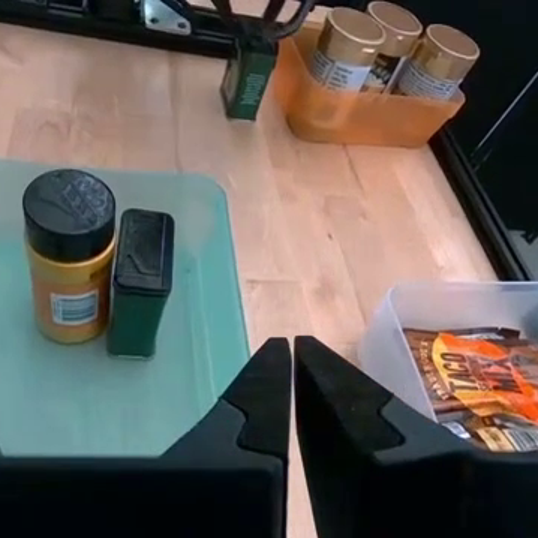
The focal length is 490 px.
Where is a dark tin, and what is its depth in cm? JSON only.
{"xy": [140, 282], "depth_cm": 25.7}
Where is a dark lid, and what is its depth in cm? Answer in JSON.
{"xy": [71, 257], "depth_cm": 24.3}
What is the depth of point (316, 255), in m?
0.417
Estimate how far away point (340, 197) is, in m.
0.470
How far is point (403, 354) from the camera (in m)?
0.308
